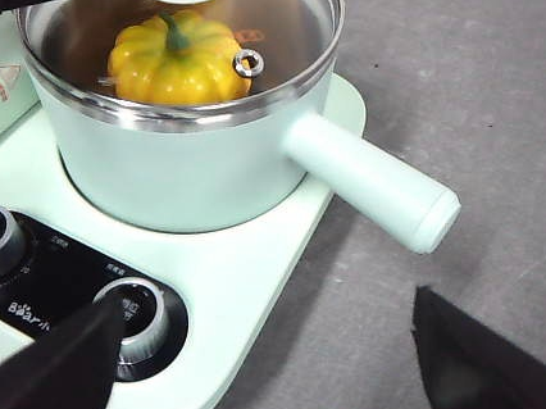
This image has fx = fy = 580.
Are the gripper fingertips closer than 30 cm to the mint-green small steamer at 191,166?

Yes.

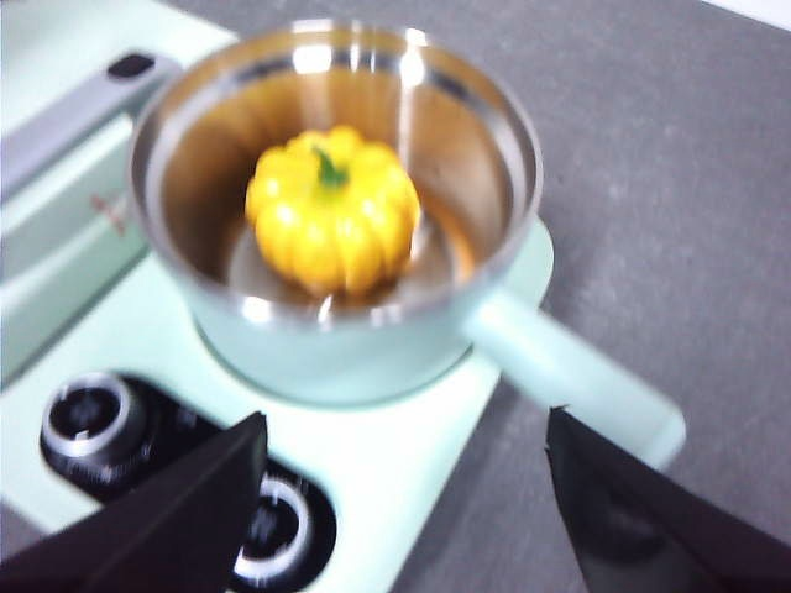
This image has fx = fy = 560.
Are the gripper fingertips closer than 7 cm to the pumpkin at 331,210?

No.

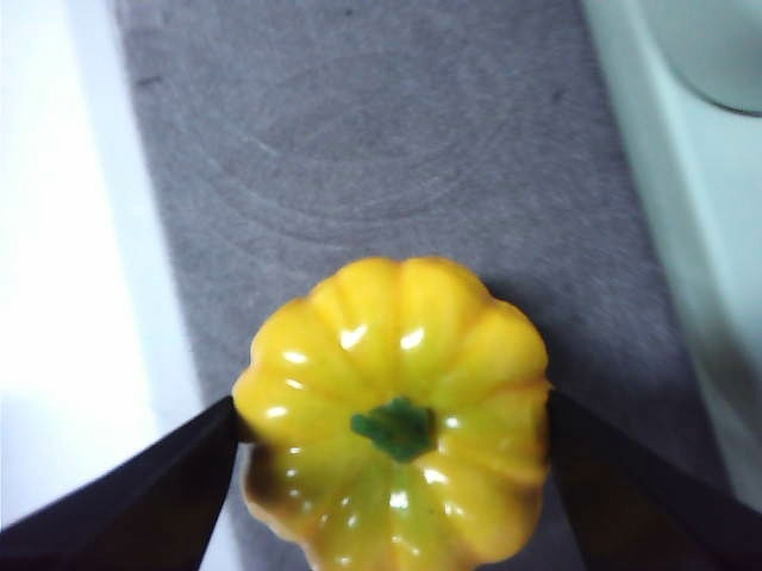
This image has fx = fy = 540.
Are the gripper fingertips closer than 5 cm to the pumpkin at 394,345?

Yes.

